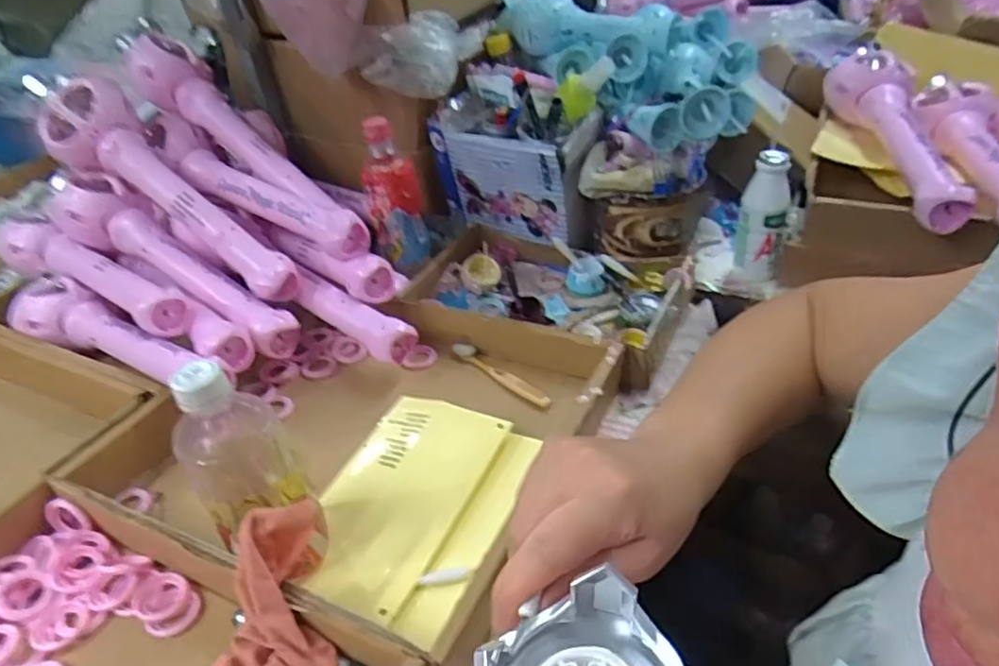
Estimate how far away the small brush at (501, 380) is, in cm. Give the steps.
Edges: (453, 344), (548, 407)
Physical size parallel to the image plane ≈ 11.8 cm
Size in pixels = √((548 - 453)² + (407 - 344)²) = 114 px
Focal length ≈ 630 px
Depth = focal length · physical size / size in pixels = 630 · 11.8 / 114 = 65.2 cm
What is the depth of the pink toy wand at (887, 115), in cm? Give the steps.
Edges: (843, 57), (970, 218)
Physical size parallel to the image plane ≈ 23.3 cm
Size in pixels = √((970 - 843)² + (218 - 57)²) = 205 px
Depth = focal length · physical size / size in pixels = 630 · 23.3 / 205 = 71.6 cm
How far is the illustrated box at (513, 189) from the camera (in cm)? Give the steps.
Edges: (429, 122), (575, 240)
Physical size parallel to the image plane ≈ 22.8 cm
Size in pixels = √((575 - 429)² + (240 - 122)²) = 188 px
Depth = focal length · physical size / size in pixels = 630 · 22.8 / 188 = 76.4 cm
